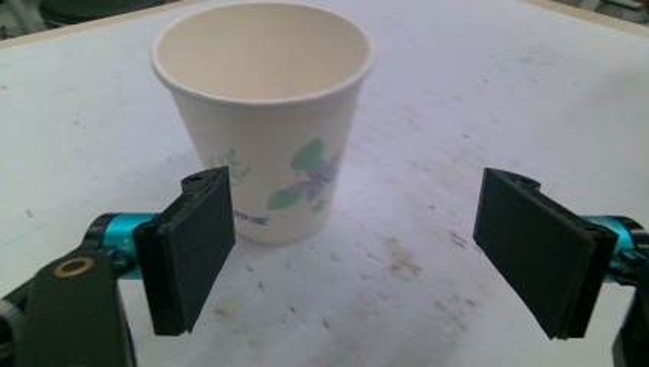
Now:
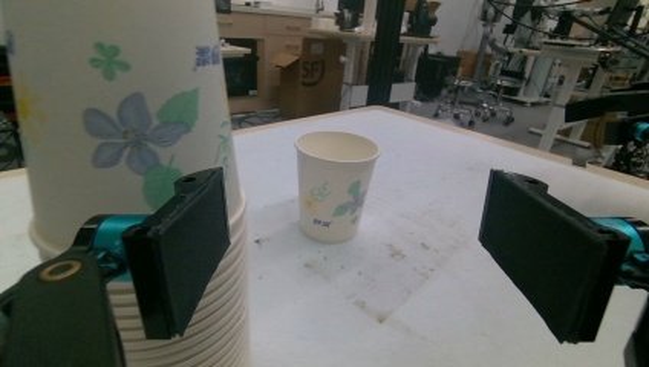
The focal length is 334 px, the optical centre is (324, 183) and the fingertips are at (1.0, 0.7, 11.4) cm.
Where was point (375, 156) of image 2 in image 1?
[360, 75]
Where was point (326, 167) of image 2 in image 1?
[233, 117]
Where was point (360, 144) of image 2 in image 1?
[323, 37]
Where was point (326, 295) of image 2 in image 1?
out of view
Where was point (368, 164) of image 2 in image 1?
[340, 97]
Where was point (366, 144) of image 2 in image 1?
[339, 35]
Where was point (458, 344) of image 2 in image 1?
out of view
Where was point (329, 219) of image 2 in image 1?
[264, 213]
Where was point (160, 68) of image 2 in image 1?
out of view
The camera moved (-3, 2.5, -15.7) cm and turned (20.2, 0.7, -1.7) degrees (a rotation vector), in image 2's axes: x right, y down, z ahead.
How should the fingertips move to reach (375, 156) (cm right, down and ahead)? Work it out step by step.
Match in image 1: (360, 75)
Lens distortion: small
Without the rotation = (360, 75) rotated by (-20.2, -0.7, 1.7) degrees = (356, 197)
Parallax in y = 197 - 156 = 41 px
Pixels from centre = 197 - 183 = 14 px
Depth = (focal length × move down - pixels from centre × move ahead) / parallax = (334 × 2.5 - 14 × (-15.7)) / 41 = (835 - (-219.8)) / 41 = 1054.8 / 41 = 25.7 cm
Right of the camera = (x - centre x) × depth / focal length = (375 - 324) × 25.7 / 334 = 3.9 cm
Down from the camera = (y - centre y) × depth / focal length = (156 - 183) × 25.7 / 334 = -2.1 cm
From the fingertips = (right, down, depth) - fingertips = (3.9, -2.1, 25.7) - (1.0, 0.7, 11.4) = (2.9, -2.8, 14.3) cm
Between the fingers? no
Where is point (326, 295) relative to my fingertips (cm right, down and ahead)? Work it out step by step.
Match in image 1: out of view, so can't triangulate
Depth by eye ≈ 23.3 cm
Right of the camera = (x - centre x) × depth / focal length = (326 - 324) × 23.3 / 334 = 0.1 cm
Down from the camera = (y - centre y) × depth / focal length = (295 - 183) × 23.3 / 334 = 7.8 cm
From the fingertips = (right, down, depth) - fingertips = (0.1, 7.8, 23.3) - (1.0, 0.7, 11.4) = (-0.9, 7.1, 11.9) cm
Between the fingers? no
